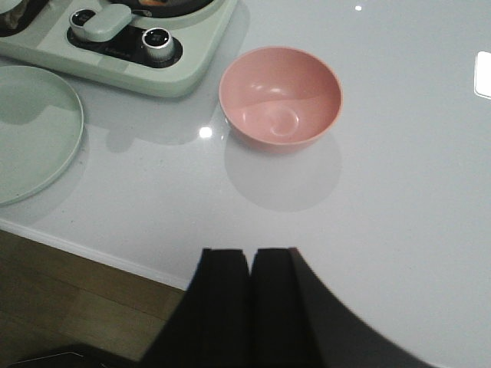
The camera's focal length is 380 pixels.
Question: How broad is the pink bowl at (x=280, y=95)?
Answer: 126 millimeters

